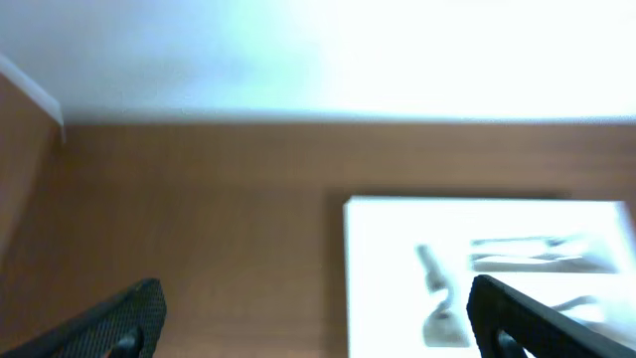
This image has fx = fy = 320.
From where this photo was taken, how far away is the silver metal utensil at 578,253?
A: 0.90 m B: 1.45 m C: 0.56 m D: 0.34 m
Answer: C: 0.56 m
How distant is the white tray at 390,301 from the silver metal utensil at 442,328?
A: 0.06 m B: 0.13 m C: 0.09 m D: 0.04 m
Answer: C: 0.09 m
